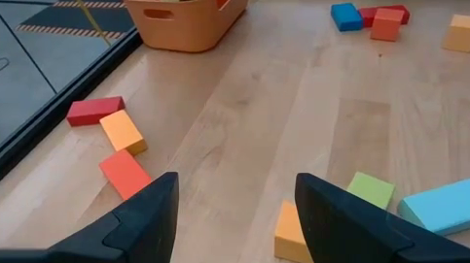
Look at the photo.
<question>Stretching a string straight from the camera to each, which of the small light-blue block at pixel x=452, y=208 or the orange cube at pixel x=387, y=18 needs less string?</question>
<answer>the small light-blue block</answer>
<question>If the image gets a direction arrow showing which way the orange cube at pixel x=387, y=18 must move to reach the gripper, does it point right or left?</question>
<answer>left</answer>
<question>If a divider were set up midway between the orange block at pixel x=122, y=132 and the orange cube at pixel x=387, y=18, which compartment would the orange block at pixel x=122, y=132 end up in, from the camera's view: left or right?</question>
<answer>left</answer>
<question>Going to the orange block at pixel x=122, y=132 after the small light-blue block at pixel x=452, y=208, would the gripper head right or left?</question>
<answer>left</answer>
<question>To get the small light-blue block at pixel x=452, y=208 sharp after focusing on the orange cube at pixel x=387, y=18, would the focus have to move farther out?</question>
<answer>no</answer>
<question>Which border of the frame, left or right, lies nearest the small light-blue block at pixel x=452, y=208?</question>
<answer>right</answer>
